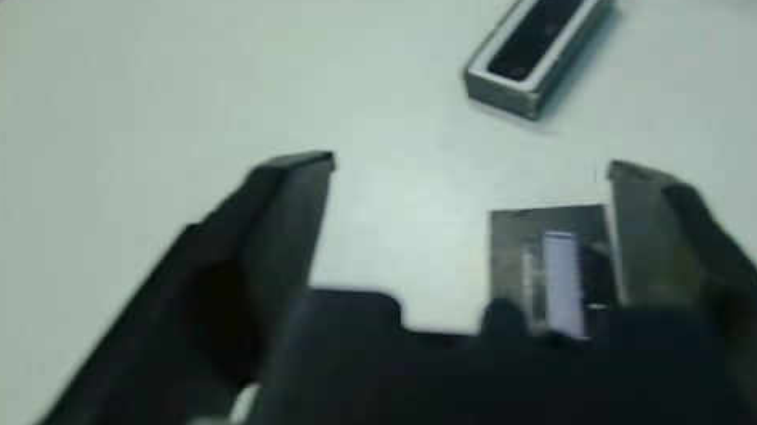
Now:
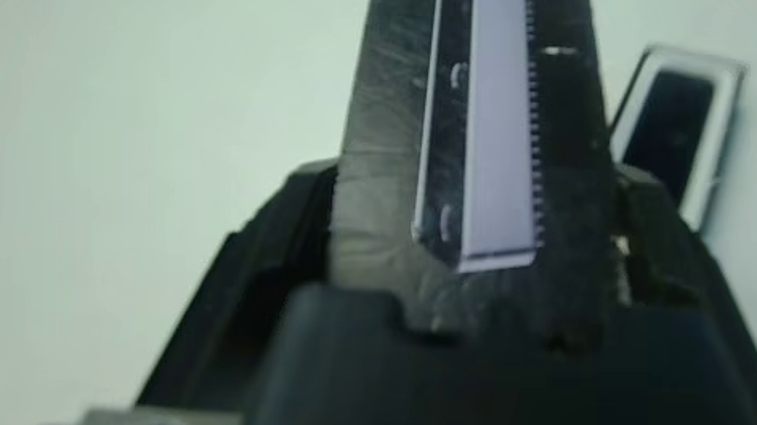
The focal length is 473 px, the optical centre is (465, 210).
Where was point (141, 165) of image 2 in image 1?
[183, 59]
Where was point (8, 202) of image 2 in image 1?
[95, 84]
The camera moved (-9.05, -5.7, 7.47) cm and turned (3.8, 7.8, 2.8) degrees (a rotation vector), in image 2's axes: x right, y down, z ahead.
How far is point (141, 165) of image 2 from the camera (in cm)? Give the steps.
In image 1: (183, 59)
Lens distortion: small
Corrected for the turn = (183, 59) rotated by (-3.8, -7.8, -2.8) degrees = (87, 96)
Parallax in y = 96 − 165 = -69 px
Pixels from centre = 96 − 210 = -114 px
Depth = (focal length × move down − pixels from centre × move ahead) ÷ parallax = (473 × (-5.7) − (-114) × 7.47) ÷ (-69) = (-2696.1 − (-851.58)) ÷ (-69) = -1844.52 ÷ (-69) = 26.7 cm
